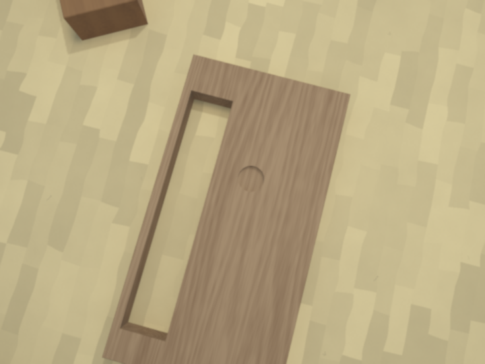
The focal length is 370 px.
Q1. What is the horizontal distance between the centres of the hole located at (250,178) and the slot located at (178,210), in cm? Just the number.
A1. 5.1

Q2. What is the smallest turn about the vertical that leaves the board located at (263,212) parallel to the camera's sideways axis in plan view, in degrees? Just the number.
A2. 75

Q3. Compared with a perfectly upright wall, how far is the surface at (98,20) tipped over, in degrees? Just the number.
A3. 0

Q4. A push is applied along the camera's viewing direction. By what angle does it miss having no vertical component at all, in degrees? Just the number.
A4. 82

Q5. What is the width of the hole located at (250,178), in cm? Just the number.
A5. 1.7

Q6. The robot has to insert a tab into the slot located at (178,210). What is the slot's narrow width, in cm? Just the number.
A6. 3.0

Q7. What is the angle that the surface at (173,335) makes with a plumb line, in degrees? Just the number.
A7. 90

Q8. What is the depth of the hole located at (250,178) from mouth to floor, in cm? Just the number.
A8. 0.3

